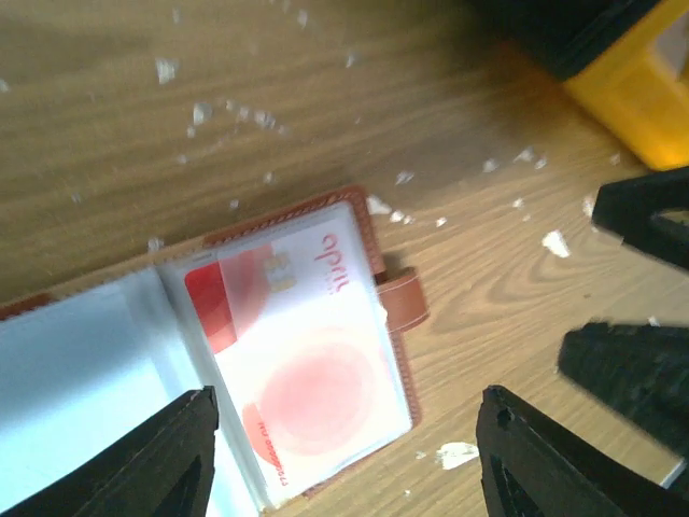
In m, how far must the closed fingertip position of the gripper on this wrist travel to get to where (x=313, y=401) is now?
0.053

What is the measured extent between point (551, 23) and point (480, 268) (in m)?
0.101

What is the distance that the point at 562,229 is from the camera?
0.223m

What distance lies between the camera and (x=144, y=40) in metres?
0.122

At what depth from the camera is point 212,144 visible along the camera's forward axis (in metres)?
0.134

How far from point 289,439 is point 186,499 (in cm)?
6.5

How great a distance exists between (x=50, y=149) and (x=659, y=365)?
0.152 m

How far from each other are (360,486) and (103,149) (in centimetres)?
15.5

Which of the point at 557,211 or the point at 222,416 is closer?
the point at 222,416

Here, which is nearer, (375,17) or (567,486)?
(567,486)

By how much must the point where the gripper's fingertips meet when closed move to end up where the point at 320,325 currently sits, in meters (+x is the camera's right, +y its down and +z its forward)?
(-0.008, -0.013, 0.047)

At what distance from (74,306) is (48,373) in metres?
0.018

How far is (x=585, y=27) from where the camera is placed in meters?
0.153

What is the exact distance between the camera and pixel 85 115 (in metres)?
0.117

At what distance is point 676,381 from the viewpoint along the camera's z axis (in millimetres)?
78

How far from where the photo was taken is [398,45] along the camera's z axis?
0.539 ft

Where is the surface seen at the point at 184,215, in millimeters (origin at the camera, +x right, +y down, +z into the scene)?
(-49, -15, 132)

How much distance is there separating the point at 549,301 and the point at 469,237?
69mm

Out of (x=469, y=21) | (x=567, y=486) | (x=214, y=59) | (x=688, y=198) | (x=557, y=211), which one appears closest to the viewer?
(x=567, y=486)

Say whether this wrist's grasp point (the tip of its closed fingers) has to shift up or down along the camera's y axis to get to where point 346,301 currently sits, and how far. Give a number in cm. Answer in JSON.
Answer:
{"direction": "up", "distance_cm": 2.1}

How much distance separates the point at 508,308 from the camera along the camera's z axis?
20.8 cm

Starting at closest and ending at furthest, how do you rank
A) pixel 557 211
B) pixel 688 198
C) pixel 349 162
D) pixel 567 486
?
pixel 567 486, pixel 688 198, pixel 349 162, pixel 557 211

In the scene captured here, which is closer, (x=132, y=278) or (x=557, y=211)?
(x=132, y=278)

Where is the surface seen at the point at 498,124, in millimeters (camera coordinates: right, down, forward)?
(72, -64, 194)

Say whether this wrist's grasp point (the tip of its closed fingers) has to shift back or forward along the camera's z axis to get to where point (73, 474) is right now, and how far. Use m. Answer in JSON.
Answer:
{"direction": "back", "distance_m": 0.035}

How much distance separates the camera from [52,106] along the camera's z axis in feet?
0.371

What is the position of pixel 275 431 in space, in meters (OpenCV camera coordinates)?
(-0.023, 0.057, 0.142)
